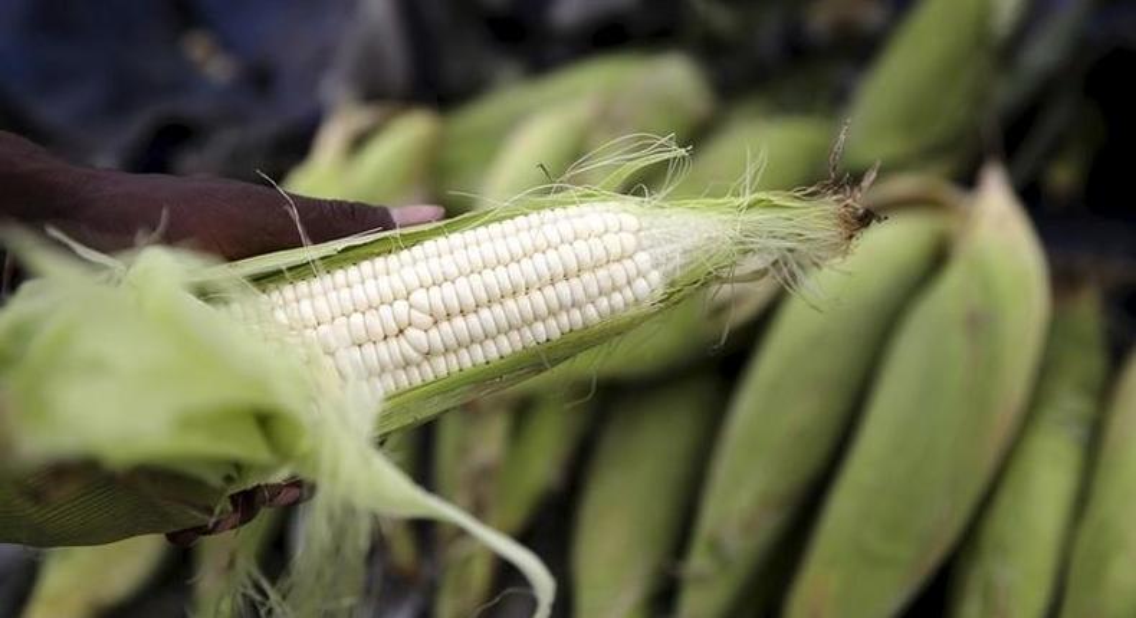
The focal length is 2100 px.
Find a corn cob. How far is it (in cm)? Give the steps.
Location: (525, 282)
Opposite edges: (240, 312), (862, 217)
Apparent size = sqrt((862 - 240)^2 + (312 - 217)^2) = 629 px
True size: about 19.0 cm
Distance from the camera = focal length * true size / apparent size = 2100 * 19.0 / 629 = 63.4 cm
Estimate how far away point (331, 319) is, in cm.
62.6
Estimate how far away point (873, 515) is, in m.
0.842
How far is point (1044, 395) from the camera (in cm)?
90.1
